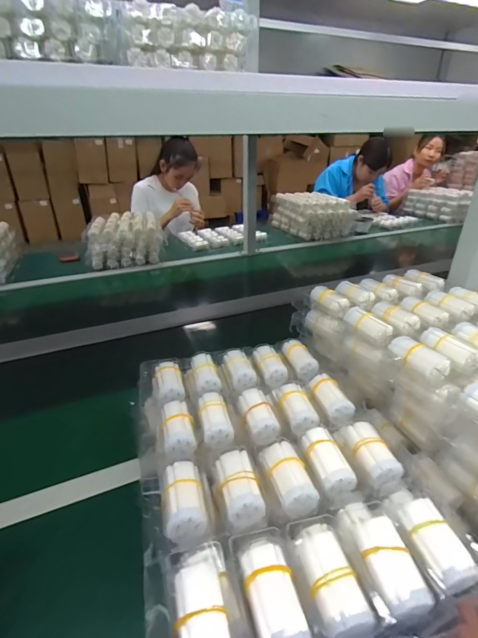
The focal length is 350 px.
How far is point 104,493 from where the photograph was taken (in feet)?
1.556

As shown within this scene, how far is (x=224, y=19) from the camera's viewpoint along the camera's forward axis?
0.734 meters

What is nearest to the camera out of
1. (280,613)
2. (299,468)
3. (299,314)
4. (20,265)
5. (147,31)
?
(280,613)

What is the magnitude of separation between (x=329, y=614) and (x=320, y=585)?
1.8 centimetres

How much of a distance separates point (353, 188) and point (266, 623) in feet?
6.566

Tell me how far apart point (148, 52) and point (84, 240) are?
0.572m

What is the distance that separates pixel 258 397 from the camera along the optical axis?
1.481 ft

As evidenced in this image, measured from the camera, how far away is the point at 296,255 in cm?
155.1

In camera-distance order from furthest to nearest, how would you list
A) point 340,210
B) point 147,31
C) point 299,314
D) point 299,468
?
point 340,210 > point 147,31 > point 299,314 > point 299,468

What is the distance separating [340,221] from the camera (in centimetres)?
150.5

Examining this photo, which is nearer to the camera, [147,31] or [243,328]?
[147,31]

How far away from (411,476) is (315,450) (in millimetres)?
161

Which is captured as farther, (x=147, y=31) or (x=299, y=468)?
(x=147, y=31)

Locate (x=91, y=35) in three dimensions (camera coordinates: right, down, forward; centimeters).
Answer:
(-28.5, -54.7, 67.5)

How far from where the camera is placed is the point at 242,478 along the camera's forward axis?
1.107 ft

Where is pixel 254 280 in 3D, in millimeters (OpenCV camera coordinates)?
(63, -154, 1392)

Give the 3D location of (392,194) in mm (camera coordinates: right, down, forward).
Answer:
(949, -772, 2168)

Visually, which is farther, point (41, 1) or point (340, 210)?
point (340, 210)

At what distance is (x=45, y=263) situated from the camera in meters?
1.106

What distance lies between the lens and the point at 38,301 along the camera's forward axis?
101.4cm

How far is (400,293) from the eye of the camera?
1.954 ft

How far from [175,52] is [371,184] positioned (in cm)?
135.8
